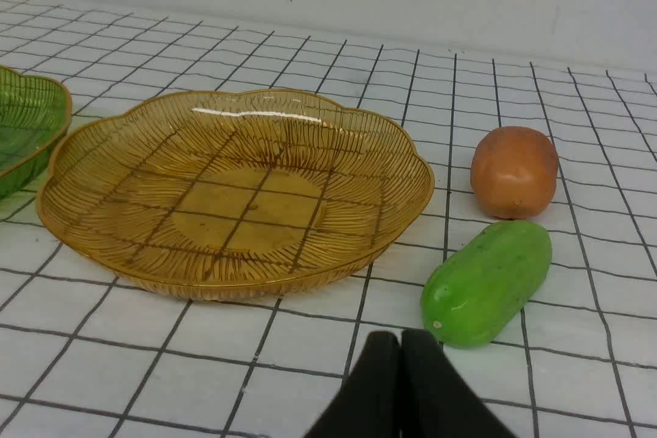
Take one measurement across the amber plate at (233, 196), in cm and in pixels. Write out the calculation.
Actual size ≈ 24.1 cm
Opposite edges: (37, 200), (433, 189)
Apparent size = sqrt((433 - 37)^2 + (200 - 189)^2) = 396 px
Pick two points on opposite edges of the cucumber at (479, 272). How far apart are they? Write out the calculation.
Actual size ≈ 4.7 cm
Opposite edges: (456, 252), (520, 309)
Apparent size = sqrt((520 - 456)^2 + (309 - 252)^2) = 86 px
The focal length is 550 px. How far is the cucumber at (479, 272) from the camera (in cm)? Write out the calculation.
Distance = focal length * actual size / apparent size = 550 * 4.7 / 86 = 30.1 cm
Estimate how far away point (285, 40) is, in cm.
69.0
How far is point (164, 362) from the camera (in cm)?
28.3
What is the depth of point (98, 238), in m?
0.346
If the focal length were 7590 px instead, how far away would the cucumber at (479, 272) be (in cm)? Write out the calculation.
Distance = focal length * actual size / apparent size = 7590 * 4.7 / 86 = 414.8 cm
